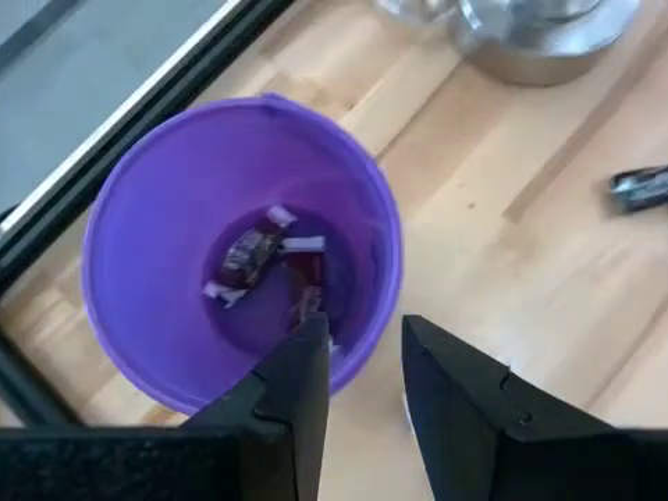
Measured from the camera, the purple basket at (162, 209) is 0.246 metres away.
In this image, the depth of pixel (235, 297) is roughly 0.301 metres.
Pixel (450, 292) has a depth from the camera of 0.306 metres.
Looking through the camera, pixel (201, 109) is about 0.213 metres away.
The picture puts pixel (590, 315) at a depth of 0.298 metres.
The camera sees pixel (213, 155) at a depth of 0.245 metres.
